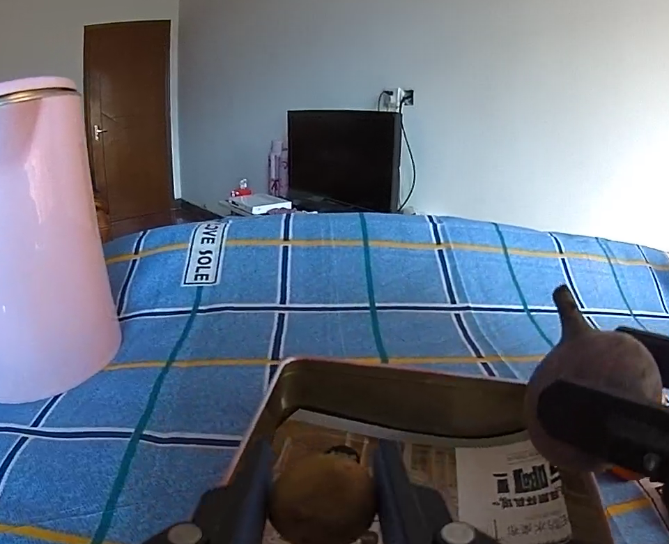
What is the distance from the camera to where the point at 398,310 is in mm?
370

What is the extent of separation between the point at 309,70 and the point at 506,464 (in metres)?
2.357

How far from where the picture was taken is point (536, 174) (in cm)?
131.9

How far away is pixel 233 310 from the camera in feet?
1.167

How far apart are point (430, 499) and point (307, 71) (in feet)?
8.003

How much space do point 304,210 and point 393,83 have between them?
760 millimetres

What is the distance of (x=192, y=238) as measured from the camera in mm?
409

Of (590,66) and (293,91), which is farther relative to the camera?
(293,91)

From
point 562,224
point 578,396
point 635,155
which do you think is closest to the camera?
point 578,396

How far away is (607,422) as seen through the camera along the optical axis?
87 mm

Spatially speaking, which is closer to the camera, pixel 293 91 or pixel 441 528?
pixel 441 528

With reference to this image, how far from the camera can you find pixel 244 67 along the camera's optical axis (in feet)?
8.977

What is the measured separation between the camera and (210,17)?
119.64 inches

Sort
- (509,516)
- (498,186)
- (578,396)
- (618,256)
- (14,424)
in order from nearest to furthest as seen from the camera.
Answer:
1. (578,396)
2. (509,516)
3. (14,424)
4. (618,256)
5. (498,186)

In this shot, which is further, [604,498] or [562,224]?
[562,224]

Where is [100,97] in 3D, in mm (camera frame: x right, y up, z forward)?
(-2192, 1780, 3422)

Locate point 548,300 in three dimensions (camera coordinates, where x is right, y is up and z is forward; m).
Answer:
(0.221, -0.023, 0.400)

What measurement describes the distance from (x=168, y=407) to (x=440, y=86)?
1.643 meters

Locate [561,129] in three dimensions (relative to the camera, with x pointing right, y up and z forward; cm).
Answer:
(73.3, 49.5, 120.5)

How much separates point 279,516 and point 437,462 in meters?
0.138

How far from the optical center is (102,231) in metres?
2.777

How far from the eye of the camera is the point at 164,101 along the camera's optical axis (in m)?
3.869

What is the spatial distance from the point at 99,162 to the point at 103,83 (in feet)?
2.613
